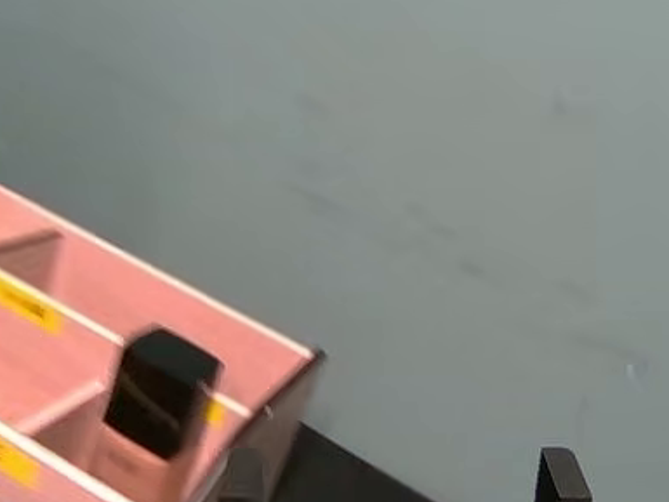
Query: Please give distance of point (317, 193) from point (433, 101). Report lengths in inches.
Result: 4.3 inches or so.
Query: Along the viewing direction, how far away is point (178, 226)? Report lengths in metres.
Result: It's about 0.559 metres away.
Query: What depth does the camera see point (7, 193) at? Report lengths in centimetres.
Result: Point (7, 193) sits about 40.0 centimetres away.
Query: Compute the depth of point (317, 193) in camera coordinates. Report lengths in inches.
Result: The depth is 19.7 inches.
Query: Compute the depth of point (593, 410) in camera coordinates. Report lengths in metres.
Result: Roughly 0.450 metres from the viewpoint.
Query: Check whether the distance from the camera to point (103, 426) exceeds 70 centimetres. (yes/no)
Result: no
